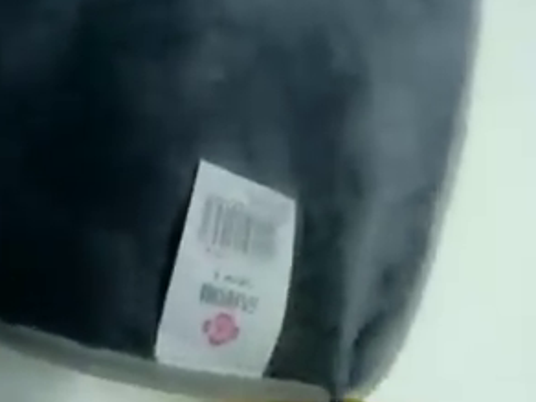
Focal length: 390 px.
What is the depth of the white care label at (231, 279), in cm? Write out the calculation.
Actual size ≈ 5.4 cm
Edges: (208, 372), (256, 183)
Size in the image = sqrt((256 - 208)^2 + (372 - 183)^2) = 195 px
Distance = focal length * actual size / size in the image = 390 * 5.4 / 195 = 10.8 cm
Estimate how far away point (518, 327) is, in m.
0.188
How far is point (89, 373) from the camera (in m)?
0.081
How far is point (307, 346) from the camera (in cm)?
11.5
